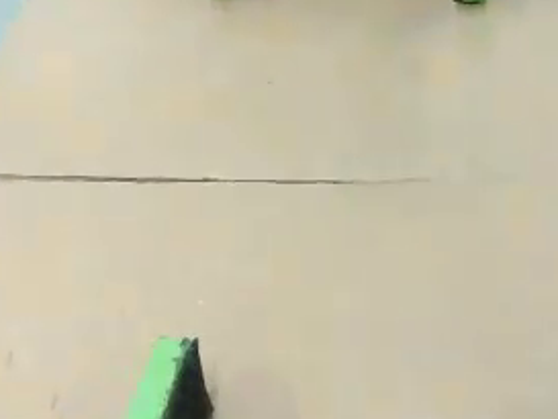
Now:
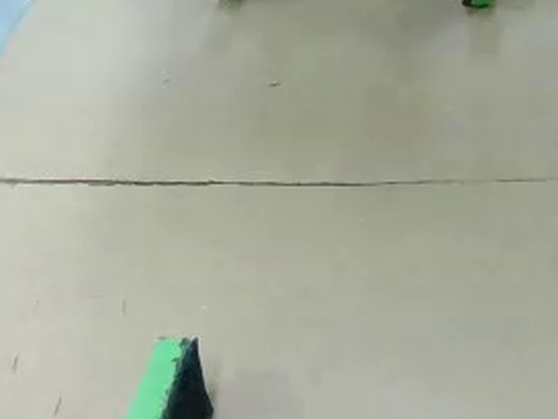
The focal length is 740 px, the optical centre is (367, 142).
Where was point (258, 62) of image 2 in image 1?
[250, 56]
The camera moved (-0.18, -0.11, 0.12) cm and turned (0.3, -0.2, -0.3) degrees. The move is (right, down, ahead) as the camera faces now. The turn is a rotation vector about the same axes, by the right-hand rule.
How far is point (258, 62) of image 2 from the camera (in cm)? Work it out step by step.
Match in image 1: (250, 56)
Lens distortion: small
Without the rotation = (250, 56) rotated by (-0.3, 0.2, 0.3) degrees = (253, 59)
Disparity in x = 253 - 258 = -5 px, too small to triangulate
Depth ≈ 25.0 cm
